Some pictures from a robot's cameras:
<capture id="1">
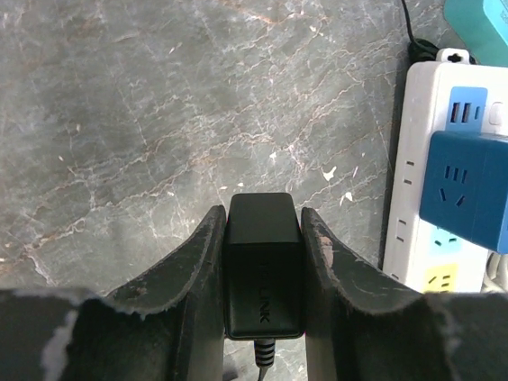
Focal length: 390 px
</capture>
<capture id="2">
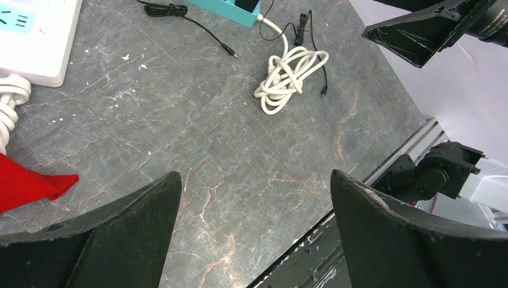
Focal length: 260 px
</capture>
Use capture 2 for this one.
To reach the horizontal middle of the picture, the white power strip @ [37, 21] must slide right.
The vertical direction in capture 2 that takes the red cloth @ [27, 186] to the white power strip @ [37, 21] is up.
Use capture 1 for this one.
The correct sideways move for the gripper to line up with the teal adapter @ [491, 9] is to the right.
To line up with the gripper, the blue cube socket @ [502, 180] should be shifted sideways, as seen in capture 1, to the left.
